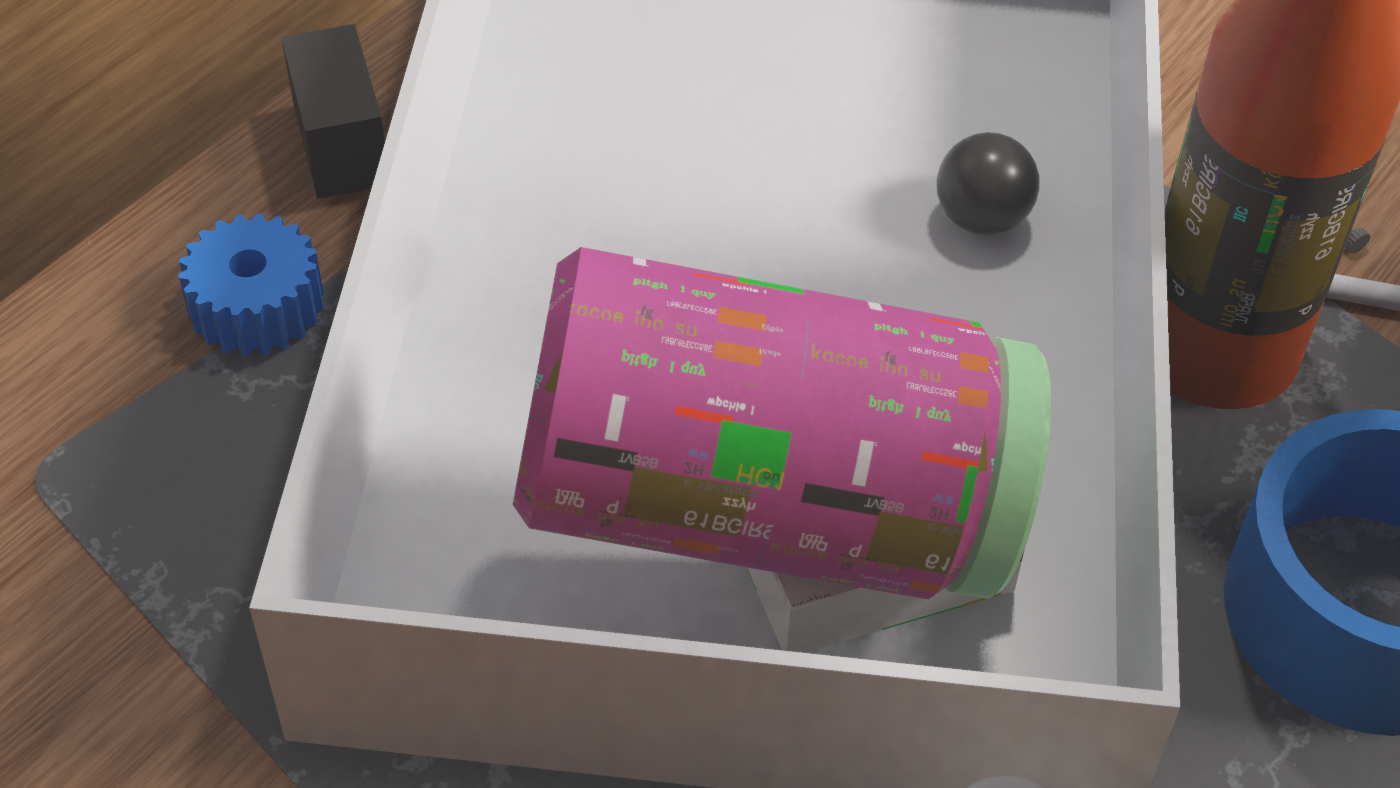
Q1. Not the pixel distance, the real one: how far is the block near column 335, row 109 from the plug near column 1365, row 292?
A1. about 15.0 inches

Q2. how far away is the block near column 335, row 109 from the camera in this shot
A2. about 30.8 inches

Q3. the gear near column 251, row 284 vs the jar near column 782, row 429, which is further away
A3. the gear

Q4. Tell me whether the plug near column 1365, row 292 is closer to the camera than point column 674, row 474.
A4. no

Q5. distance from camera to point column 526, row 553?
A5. about 27.5 inches

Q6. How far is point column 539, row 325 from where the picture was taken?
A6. about 29.9 inches

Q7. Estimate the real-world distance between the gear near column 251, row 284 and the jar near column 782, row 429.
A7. about 9.5 inches

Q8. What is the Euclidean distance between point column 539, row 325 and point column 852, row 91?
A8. about 6.7 inches

